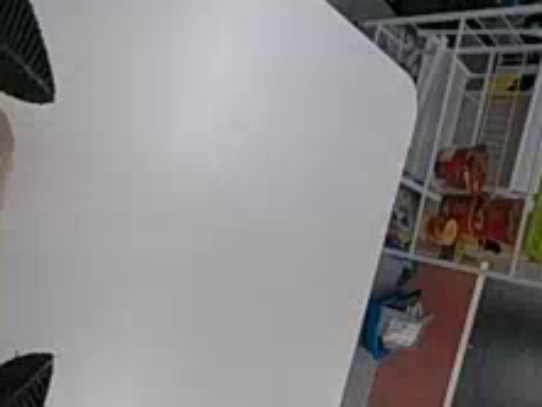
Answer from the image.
**Question:** So how far away from us is the spot at pixel (x=307, y=400) in this picture? Report lengths in m. Number only.
**Answer:** 0.49

**Question:** Estimate how far from the lens the spot at pixel (x=535, y=371) is. Report lengths in m. Number only.
**Answer:** 4.08

**Question:** Is the spot at pixel (x=454, y=3) further back in the scene than the spot at pixel (x=533, y=143)? Answer yes or no.
**Answer:** Yes.

**Question:** Estimate, in the real 3D scene, the distance from the spot at pixel (x=454, y=3) to the spot at pixel (x=307, y=400). Report lengths in m. Number only.
**Answer:** 1.95

